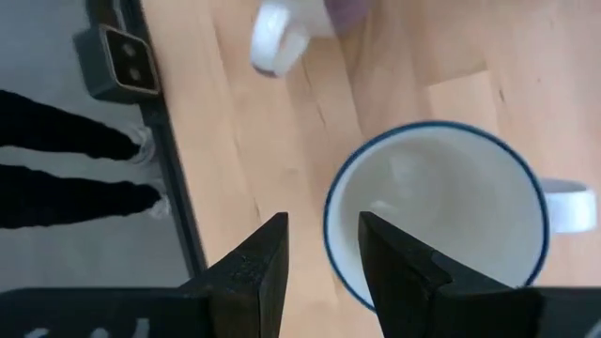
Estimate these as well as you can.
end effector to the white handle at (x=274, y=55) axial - 6.9 cm
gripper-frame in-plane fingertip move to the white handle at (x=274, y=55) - left: 2.2 cm, up: 5.6 cm
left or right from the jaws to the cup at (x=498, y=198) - right
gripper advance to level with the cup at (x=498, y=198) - 2.5 cm
